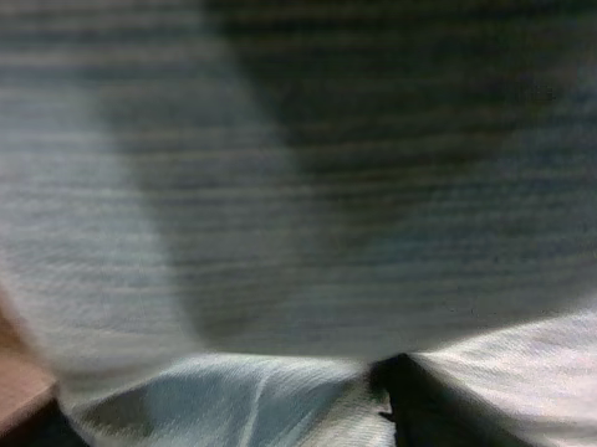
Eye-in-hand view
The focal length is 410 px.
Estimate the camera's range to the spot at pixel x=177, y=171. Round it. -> roughly 7 centimeters
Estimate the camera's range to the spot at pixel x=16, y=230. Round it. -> roughly 7 centimeters
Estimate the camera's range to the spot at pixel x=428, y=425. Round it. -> roughly 7 centimeters
